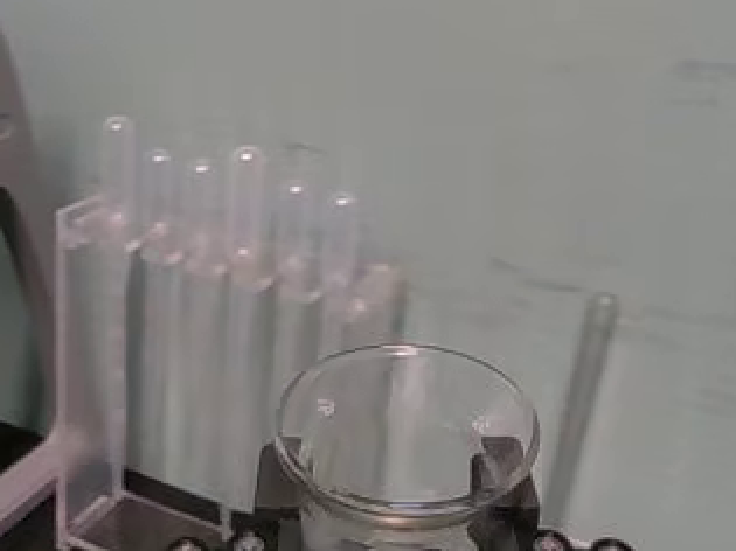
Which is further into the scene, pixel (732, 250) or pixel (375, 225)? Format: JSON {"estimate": "pixel (375, 225)"}
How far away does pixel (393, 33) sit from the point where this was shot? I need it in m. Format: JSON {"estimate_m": 0.406}
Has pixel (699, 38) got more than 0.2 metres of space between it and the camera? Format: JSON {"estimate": true}
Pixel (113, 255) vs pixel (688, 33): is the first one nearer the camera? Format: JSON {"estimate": false}
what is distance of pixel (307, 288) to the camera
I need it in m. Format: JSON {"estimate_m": 0.395}
